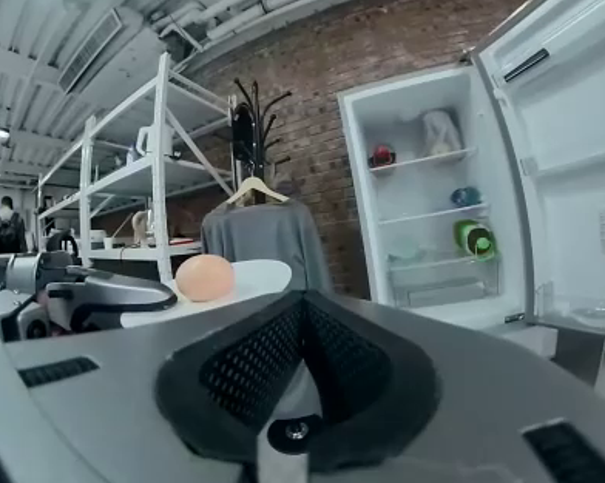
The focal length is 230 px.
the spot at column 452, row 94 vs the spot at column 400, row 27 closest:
the spot at column 452, row 94
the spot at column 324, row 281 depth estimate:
35.4 inches
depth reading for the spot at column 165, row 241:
37.2 inches
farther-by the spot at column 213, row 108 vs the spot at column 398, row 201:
8.9 inches
